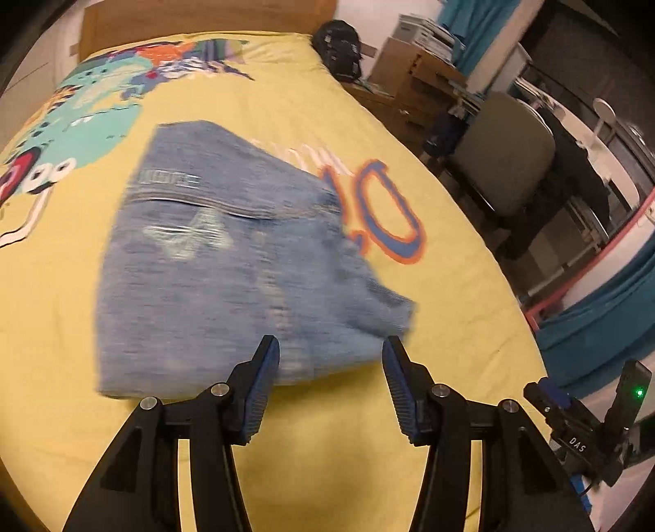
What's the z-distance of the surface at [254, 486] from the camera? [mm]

approximately 148 millimetres

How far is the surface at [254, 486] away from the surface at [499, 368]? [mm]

approximately 356 millimetres

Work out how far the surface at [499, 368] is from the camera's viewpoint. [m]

approximately 0.300 metres

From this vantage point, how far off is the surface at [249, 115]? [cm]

approximately 45.3 centimetres

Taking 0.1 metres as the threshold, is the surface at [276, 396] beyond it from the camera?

yes

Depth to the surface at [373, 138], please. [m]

approximately 0.568 metres

